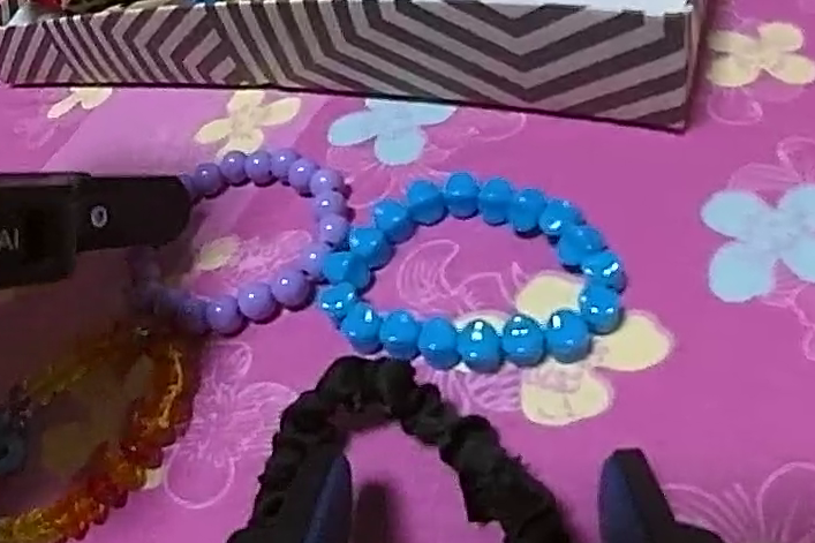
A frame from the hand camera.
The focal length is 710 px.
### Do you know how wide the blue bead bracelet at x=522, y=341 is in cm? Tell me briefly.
6.8 cm

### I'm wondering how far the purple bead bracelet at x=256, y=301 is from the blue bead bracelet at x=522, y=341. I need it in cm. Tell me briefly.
Straight line: 6.6 cm.

